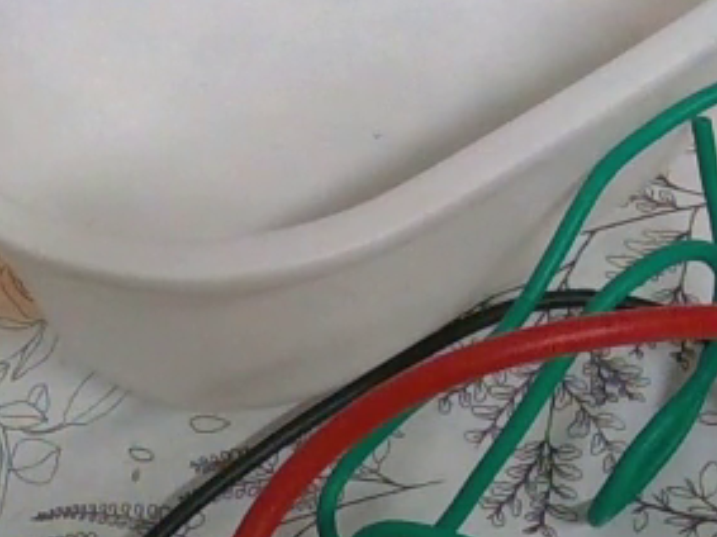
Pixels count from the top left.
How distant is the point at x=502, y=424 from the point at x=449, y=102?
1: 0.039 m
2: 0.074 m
2
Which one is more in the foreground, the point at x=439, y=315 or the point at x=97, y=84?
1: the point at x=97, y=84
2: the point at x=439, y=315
2
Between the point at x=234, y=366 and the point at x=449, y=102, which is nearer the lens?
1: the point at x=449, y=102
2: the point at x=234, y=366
2
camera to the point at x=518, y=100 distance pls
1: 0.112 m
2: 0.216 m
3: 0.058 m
2
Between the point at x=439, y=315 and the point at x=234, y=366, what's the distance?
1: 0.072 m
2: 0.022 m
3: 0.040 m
3
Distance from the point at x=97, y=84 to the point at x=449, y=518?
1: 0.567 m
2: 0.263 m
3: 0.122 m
3
